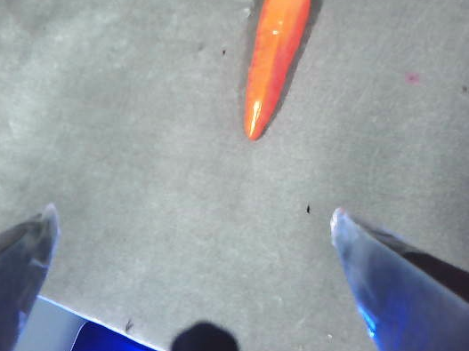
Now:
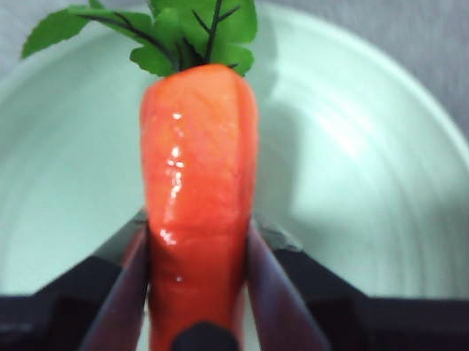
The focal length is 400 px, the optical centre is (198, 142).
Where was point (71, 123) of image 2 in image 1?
[22, 82]
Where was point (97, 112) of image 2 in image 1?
[32, 74]
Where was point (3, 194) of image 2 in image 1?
[2, 114]
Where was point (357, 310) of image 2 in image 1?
on the gripper
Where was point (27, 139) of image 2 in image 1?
[5, 92]
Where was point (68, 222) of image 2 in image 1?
[31, 115]
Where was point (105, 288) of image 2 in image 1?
on the gripper
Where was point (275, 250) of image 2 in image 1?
on the gripper
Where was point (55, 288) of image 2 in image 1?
on the gripper
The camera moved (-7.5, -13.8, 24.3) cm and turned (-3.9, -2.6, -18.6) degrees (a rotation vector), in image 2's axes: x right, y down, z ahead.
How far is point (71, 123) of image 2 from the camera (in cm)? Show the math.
In image 1: (22, 82)
Lens distortion: small
With the camera's turn undone = (22, 82) rotated by (3.9, 2.6, 18.6) degrees = (73, 5)
Shift in y = 5 − 123 = -118 px
Pixels from centre = 5 − 142 = -137 px
Depth = (focal length × move down − pixels from centre × move ahead) ÷ shift = (400 × (-13.8) − (-137) × 24.3) ÷ (-118) = (-5520 − (-3329.1)) ÷ (-118) = -2190.9 ÷ (-118) = 18.6 cm
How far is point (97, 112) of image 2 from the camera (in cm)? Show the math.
In image 1: (32, 74)
Lens distortion: small
With the camera's turn undone = (32, 74) rotated by (3.9, 2.6, 18.6) degrees = (84, 0)
Shift in y = 0 − 112 = -112 px
Pixels from centre = 0 − 142 = -142 px
Depth = (focal length × move down − pixels from centre × move ahead) ÷ shift = (400 × (-13.8) − (-142) × 24.3) ÷ (-112) = (-5520 − (-3450.6)) ÷ (-112) = -2069.4 ÷ (-112) = 18.5 cm
